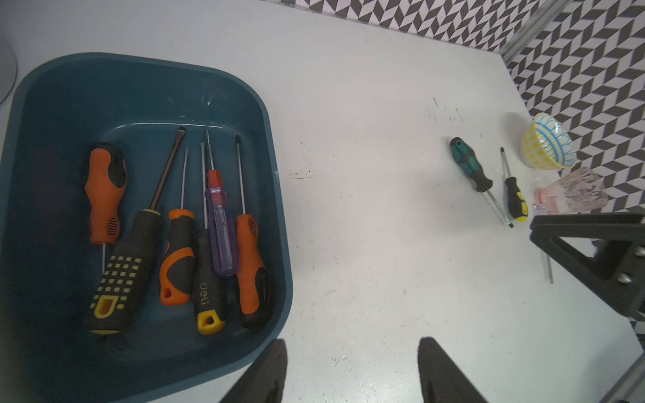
Is a small leftward camera yaw a good way to centre the handle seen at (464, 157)? no
Which side of the frame, left or right, is free of the handle? left
